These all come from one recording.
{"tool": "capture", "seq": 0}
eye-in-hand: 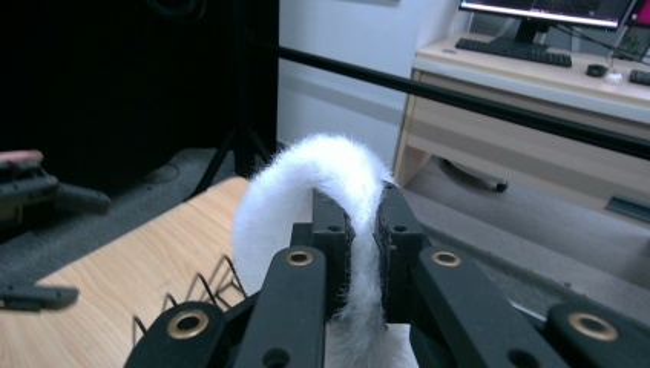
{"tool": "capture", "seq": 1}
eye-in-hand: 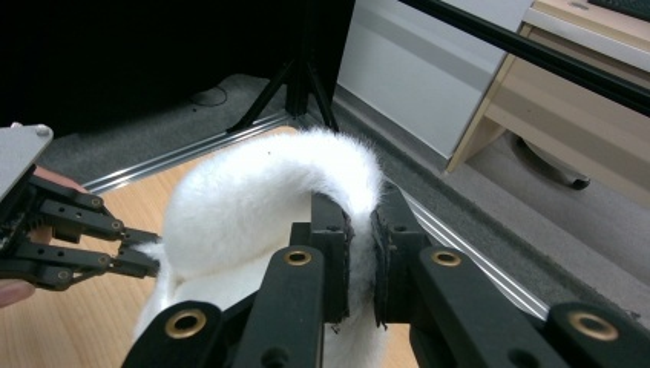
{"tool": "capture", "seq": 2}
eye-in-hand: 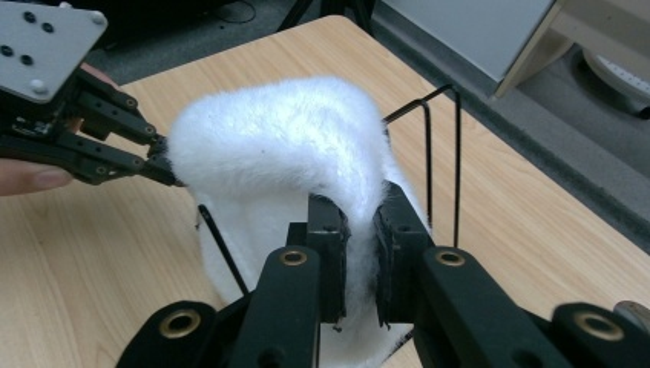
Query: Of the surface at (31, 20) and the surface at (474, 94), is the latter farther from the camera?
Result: yes
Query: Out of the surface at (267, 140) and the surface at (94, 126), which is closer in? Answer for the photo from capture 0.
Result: The surface at (94, 126) sits closer.
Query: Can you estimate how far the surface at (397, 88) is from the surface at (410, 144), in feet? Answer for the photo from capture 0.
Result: It's about 1.6 ft.
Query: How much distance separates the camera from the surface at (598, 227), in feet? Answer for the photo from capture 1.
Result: 4.6 ft or so.
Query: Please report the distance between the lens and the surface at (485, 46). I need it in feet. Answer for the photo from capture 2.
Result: That's 4.3 ft.
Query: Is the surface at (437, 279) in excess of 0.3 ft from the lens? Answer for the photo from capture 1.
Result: no
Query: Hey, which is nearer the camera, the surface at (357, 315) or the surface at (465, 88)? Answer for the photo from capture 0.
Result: The surface at (357, 315) is closer.
